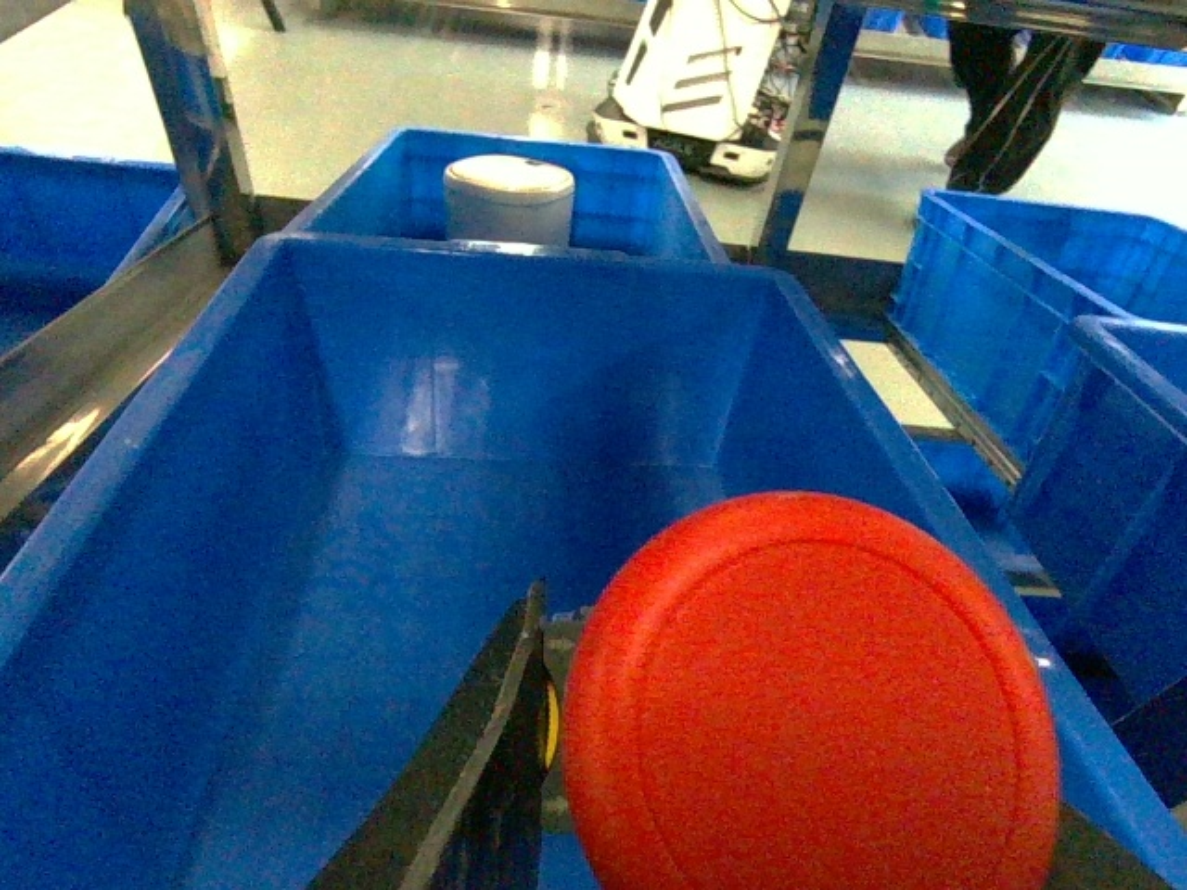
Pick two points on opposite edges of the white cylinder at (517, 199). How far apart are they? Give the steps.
Physical size ≈ 14.0 cm
Edges: (444, 194), (571, 204)
Apparent size = sqrt((571 - 444)^2 + (204 - 194)^2) = 127 px
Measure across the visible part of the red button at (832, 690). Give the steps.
Physical size ≈ 4.0 cm
Edges: (566, 690), (1045, 690)
Apparent size = 1045 - 566 = 479 px
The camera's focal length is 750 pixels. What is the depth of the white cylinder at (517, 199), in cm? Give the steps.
Distance = focal length * physical size / apparent size = 750 * 14.0 / 127 = 82.7 cm
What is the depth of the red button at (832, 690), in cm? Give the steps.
Distance = focal length * physical size / apparent size = 750 * 4.0 / 479 = 6.3 cm
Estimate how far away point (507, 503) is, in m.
0.56
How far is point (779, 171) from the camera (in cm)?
84.3
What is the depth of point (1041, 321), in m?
0.69
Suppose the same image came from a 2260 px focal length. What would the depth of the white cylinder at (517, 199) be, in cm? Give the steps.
Distance = focal length * physical size / apparent size = 2260 * 14.0 / 127 = 249.1 cm
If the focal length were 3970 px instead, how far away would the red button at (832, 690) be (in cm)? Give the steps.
Distance = focal length * physical size / apparent size = 3970 * 4.0 / 479 = 33.2 cm
